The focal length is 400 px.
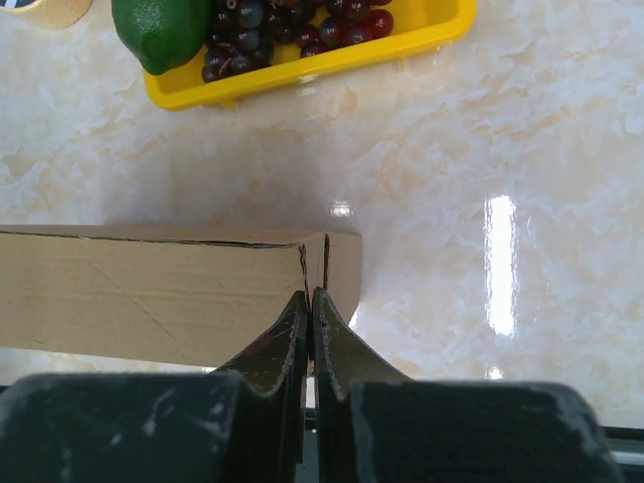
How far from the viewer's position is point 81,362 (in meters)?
0.415

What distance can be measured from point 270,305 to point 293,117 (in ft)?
0.743

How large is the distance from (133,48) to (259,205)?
0.154 m

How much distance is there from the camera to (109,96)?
38.1 centimetres

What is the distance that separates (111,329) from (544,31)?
365 mm

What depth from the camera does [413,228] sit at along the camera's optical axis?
33.7 centimetres

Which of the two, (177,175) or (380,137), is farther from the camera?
(177,175)

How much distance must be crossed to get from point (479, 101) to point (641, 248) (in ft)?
0.562

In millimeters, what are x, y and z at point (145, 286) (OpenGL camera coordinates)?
(-82, -19, -182)

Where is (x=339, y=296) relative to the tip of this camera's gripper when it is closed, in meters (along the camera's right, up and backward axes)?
(0.015, -0.012, -0.097)

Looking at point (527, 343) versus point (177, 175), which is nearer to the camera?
point (527, 343)

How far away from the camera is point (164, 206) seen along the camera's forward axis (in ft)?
1.247

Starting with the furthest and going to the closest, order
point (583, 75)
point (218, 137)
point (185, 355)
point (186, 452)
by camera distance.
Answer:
point (218, 137) → point (583, 75) → point (185, 355) → point (186, 452)

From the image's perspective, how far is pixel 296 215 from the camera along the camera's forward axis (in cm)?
35.6

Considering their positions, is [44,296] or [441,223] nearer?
[44,296]

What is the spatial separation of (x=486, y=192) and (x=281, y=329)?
0.895 feet

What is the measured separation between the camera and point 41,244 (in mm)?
190

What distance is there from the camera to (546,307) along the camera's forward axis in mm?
322

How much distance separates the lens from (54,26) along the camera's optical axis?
378 mm

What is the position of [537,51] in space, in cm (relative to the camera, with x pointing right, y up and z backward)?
(17.0, 15.2, -30.7)

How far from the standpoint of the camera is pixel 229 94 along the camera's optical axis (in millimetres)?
297

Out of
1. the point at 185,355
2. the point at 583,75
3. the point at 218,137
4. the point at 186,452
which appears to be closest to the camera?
the point at 186,452

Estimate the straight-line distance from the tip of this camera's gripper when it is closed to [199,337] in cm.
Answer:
6.4

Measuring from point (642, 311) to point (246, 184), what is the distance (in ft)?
1.133

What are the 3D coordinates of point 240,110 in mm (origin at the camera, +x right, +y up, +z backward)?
(-73, 122, -357)

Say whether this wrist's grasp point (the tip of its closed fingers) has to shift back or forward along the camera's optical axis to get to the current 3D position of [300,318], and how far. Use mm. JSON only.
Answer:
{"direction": "back", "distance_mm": 37}

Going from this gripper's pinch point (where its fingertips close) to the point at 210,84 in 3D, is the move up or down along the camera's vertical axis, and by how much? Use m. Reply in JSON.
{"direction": "up", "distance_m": 0.141}
